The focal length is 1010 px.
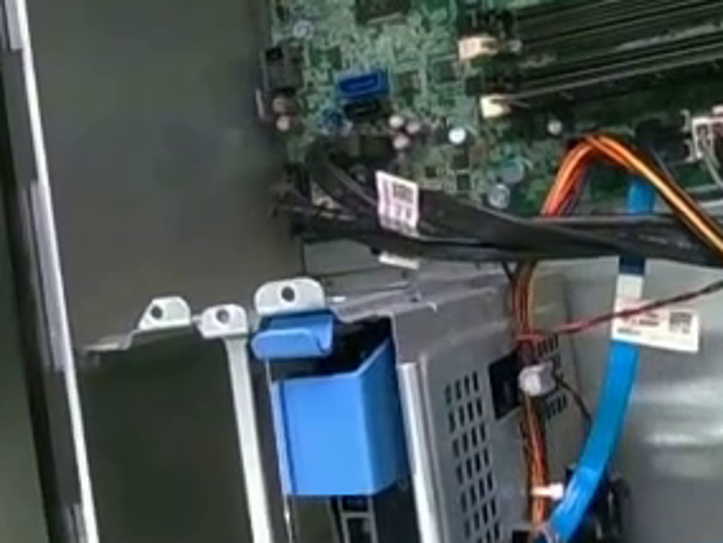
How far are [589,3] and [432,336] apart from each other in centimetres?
14.1

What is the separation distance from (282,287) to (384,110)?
0.501ft

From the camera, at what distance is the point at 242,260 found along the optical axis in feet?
1.129

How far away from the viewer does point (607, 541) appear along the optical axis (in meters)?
0.312

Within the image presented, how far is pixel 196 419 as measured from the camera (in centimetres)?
31.5

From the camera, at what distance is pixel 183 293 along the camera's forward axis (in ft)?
0.989

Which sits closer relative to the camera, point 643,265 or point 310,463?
point 310,463

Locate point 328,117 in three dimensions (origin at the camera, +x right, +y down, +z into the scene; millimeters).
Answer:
(-12, -57, 372)

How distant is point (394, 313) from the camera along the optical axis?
0.749 feet

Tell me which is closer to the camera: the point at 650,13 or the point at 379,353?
the point at 379,353

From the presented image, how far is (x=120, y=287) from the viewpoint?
0.872ft

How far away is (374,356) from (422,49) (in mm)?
164

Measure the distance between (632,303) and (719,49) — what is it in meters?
0.085

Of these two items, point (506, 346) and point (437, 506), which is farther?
point (506, 346)

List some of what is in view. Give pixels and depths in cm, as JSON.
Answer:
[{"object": "perforated cage", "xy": [460, 425], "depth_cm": 24.7}]

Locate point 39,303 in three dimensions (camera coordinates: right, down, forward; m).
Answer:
(-0.076, 0.007, 0.240)

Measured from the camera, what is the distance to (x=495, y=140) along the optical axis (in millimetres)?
345

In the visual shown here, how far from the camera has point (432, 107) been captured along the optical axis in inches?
13.97
